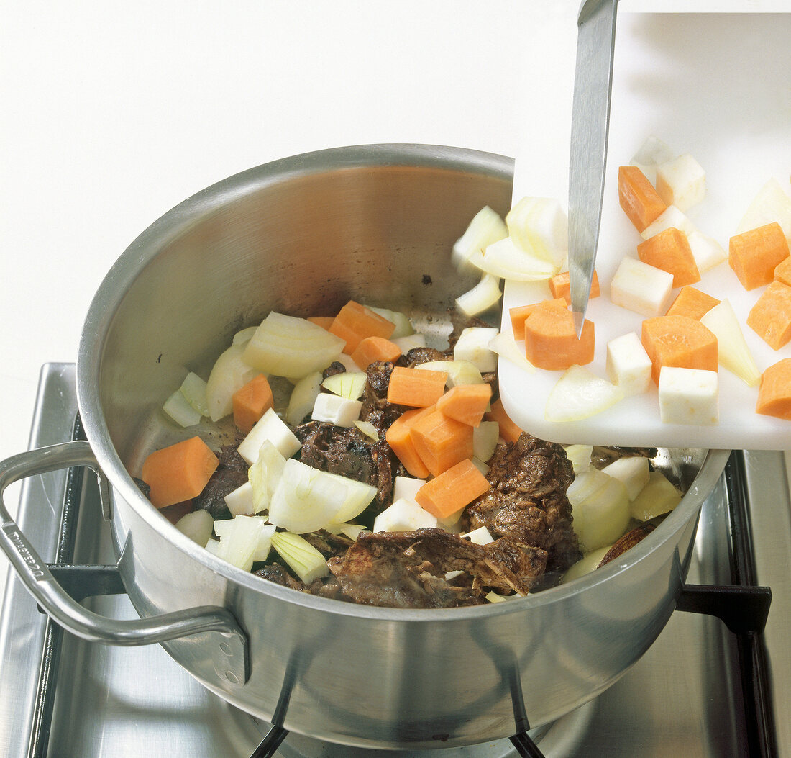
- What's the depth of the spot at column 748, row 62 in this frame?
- 52.5 centimeters.
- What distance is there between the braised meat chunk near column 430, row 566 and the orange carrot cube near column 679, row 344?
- 10.9 centimeters.
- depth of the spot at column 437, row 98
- 70.3 centimeters.
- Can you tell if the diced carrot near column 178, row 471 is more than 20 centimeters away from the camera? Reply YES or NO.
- YES.
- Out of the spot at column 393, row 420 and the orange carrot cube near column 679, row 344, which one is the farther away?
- The spot at column 393, row 420.
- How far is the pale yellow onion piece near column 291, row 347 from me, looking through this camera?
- 53.8 centimeters.
